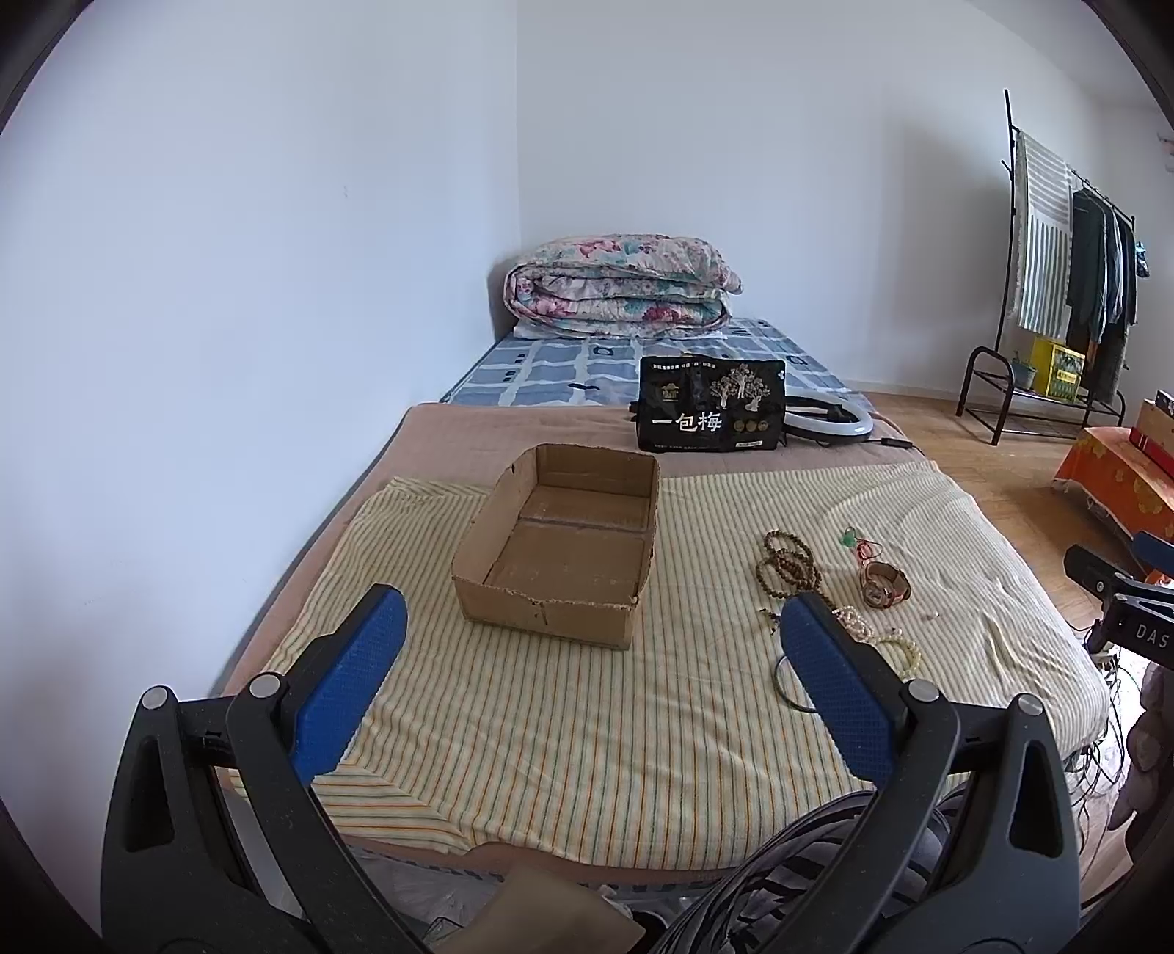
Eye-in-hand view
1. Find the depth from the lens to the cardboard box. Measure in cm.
50.4
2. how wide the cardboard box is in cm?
19.3
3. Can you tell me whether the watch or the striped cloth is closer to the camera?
striped cloth
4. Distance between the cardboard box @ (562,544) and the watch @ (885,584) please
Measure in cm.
38.0
